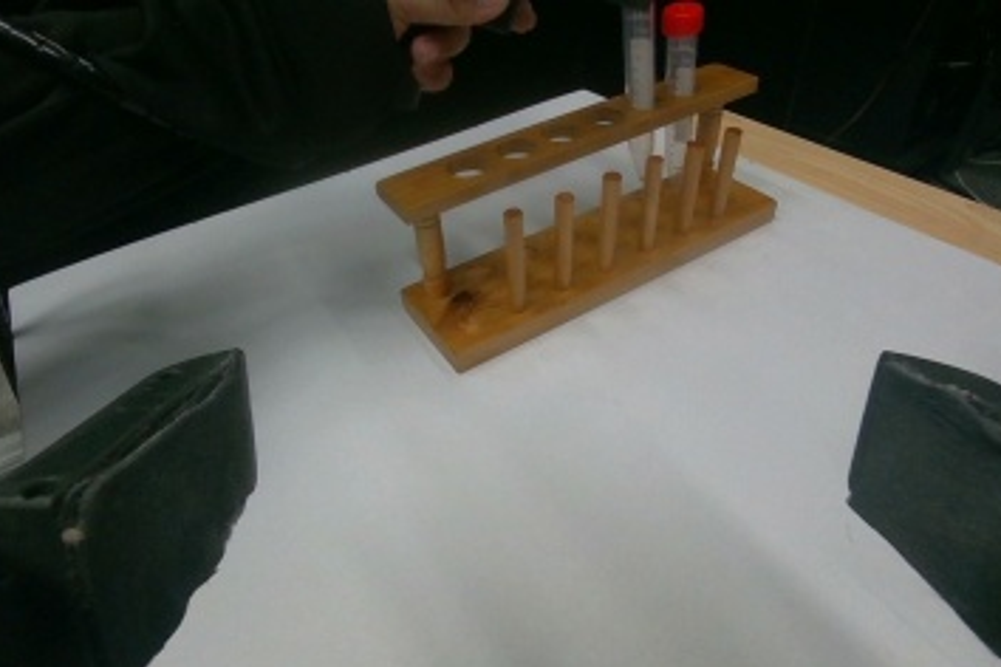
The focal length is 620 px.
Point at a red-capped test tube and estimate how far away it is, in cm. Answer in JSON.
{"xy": [677, 35], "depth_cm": 33.1}
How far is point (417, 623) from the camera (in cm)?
22.7
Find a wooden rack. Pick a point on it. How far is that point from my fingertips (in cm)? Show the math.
Where the fingertips would meet: pixel (536, 374), depth ≈ 11.2 cm
Wooden rack: pixel (482, 303), depth ≈ 34.0 cm
Forward = object depth − fingertip depth = 34.0 − 11.2 = 22.8 cm
Right of the fingertips ≈ -1.2 cm
Down from the fingertips ≈ -2.5 cm
Total distance = √(forward² + right² + down²) = √(22.8² + (-1.2)² + (-2.5)²) = 23.0 cm
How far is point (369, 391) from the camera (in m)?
0.319
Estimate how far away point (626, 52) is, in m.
0.330
